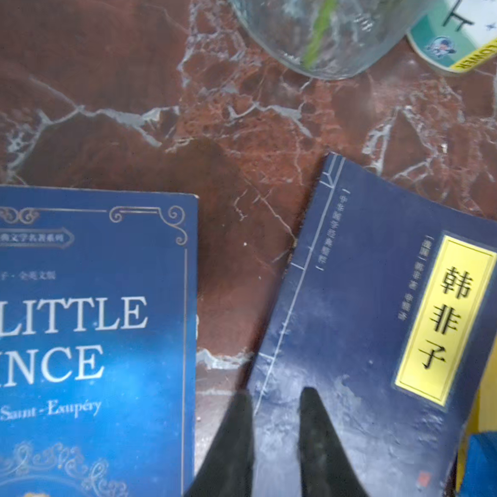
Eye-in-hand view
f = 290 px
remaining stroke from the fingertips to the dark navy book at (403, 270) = 9.1 cm
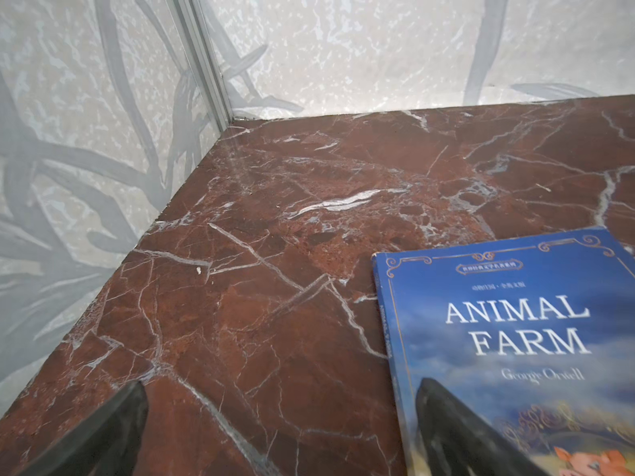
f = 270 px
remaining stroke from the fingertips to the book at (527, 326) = 6.0 cm
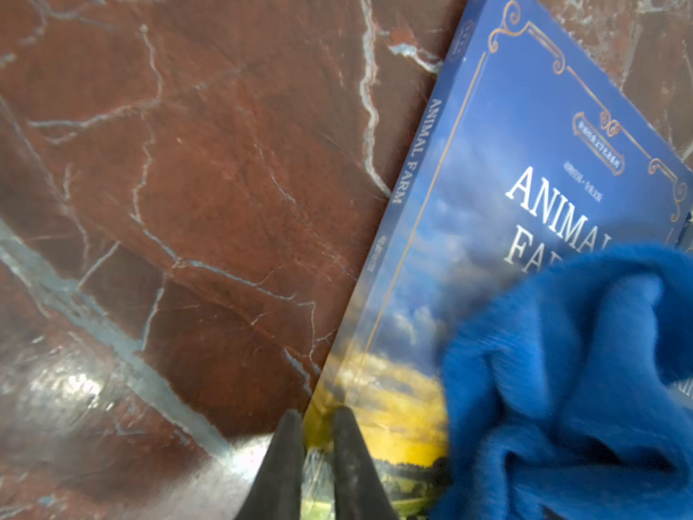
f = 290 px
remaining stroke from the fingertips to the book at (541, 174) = 5.2 cm
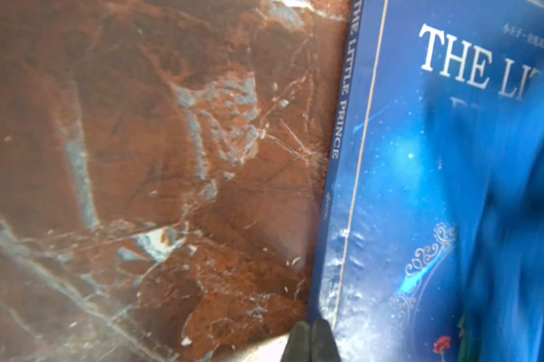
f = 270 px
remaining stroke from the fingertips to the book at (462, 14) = 5.7 cm
